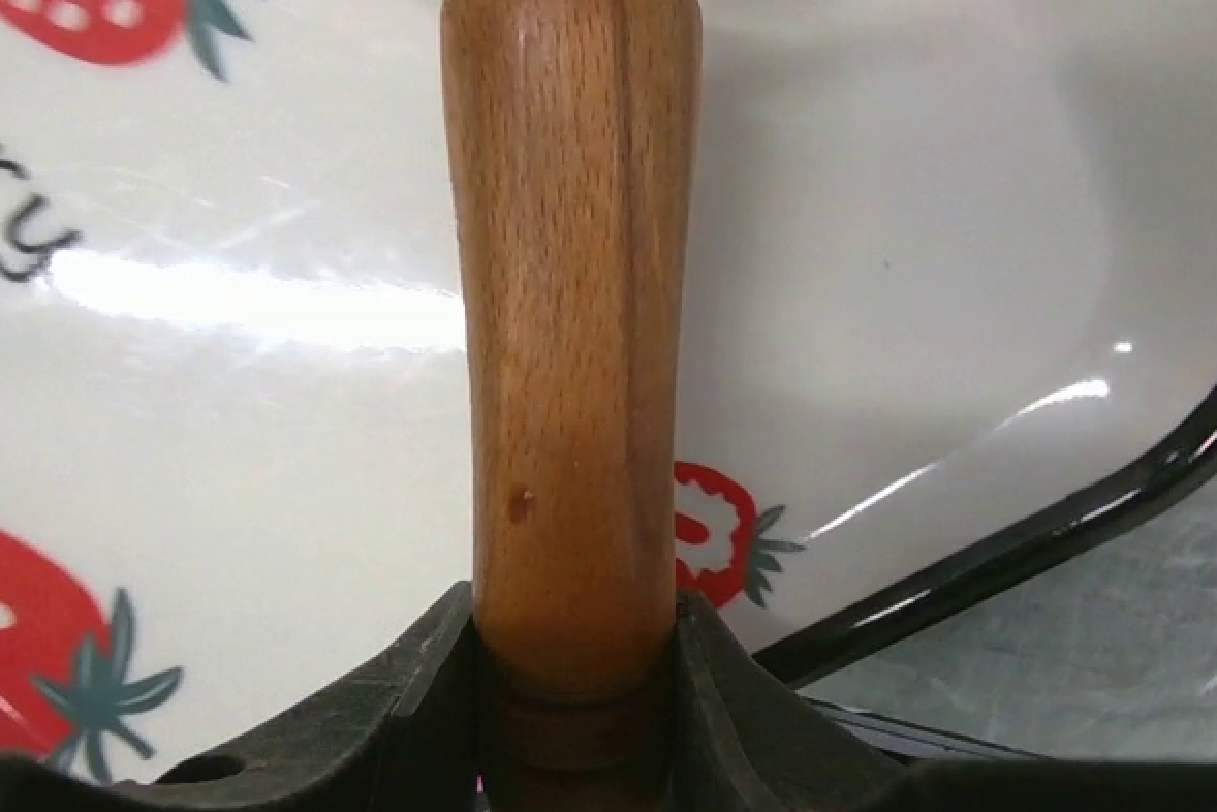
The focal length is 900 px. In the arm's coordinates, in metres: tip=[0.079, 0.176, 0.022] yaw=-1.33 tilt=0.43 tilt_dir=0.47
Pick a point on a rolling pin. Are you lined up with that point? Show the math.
Rolling pin: pixel (571, 73)
Where the gripper would land: (580, 604)
Gap right in the image ≈ 0.003 m
Gap up in the image ≈ 0.081 m
Image right, in the arm's axes = (cos(yaw), sin(yaw)) = (cos(-1.33), sin(-1.33)) = (0.238, -0.971)
Image up, in the arm's axes = (-sin(yaw), cos(yaw)) = (0.971, 0.238)
Move = gap right × image right + gap up × image up = 0.003 × (0.238, -0.971) + 0.081 × (0.971, 0.238) = (0.079, 0.016) m
New position = tip + move = (0.079, 0.176) + (0.079, 0.016) = (0.158, 0.192) m
Distance to move = √(0.079² + 0.016²) = 0.081 m
Lined up (within 0.02 m)? 0.081 ≥ 0.02, so no
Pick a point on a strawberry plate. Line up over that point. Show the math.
Strawberry plate: pixel (98, 445)
Where the gripper would land: (580, 604)
Gap right in the image ≈ -0.088 m
Gap up in the image ≈ 0.020 m
Image right, in the arm's axes = (cos(yaw), sin(yaw)) = (cos(-1.33), sin(-1.33)) = (0.238, -0.971)
Image up, in the arm's axes = (-sin(yaw), cos(yaw)) = (0.971, 0.238)
Move = gap right × image right + gap up × image up = -0.088 × (0.238, -0.971) + 0.020 × (0.971, 0.238) = (-0.002, 0.090) m
New position = tip + move = (0.079, 0.176) + (-0.002, 0.090) = (0.077, 0.266) m
Distance to move = √((-0.002)² + 0.090²) = 0.090 m
Lined up to begin with (within 0.02 m)? 0.090 ≥ 0.02, so no
